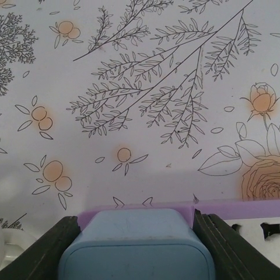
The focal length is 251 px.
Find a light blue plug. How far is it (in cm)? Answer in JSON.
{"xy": [136, 248], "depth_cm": 6.8}
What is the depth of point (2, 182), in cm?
14.7
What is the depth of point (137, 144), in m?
0.149
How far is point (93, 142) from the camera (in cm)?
15.0
